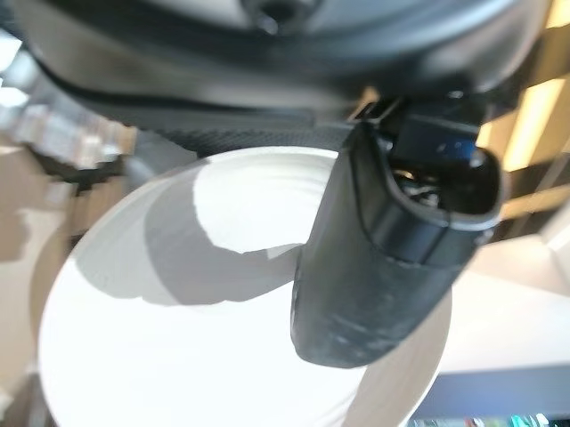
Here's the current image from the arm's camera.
In this image, the depth of the point at (371, 319) is roughly 6.9 cm.
The point at (389, 408) lies at roughly 13.7 cm from the camera.
The image puts the point at (422, 296) at a depth of 6.1 cm.
The scene depth at the point at (234, 294) is 12.8 cm.
The direct distance between the point at (422, 296) and the point at (371, 319) works out to 1.5 cm.
